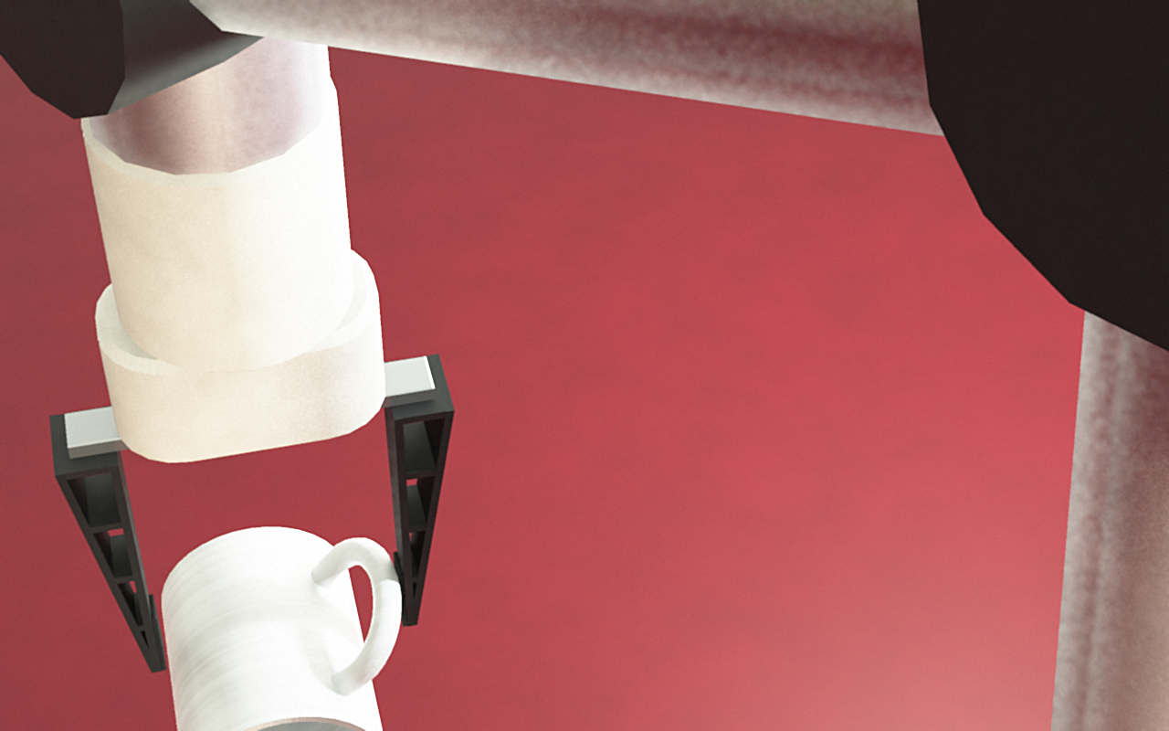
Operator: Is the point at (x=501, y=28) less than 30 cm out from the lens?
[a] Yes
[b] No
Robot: b
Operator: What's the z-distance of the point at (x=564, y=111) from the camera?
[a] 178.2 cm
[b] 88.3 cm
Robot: a
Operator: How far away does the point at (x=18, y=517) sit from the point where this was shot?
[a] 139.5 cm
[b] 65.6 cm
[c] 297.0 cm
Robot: a
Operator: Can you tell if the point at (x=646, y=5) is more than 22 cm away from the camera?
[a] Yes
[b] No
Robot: a
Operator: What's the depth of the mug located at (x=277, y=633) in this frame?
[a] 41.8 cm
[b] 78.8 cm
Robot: b
